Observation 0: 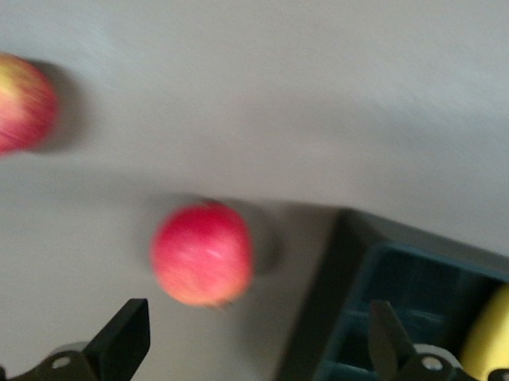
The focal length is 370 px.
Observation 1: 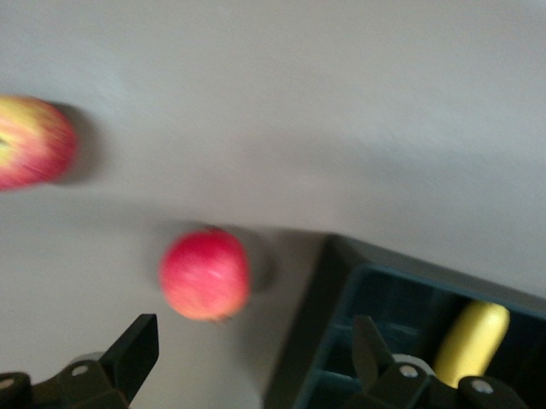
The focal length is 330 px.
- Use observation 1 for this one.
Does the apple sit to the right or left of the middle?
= left
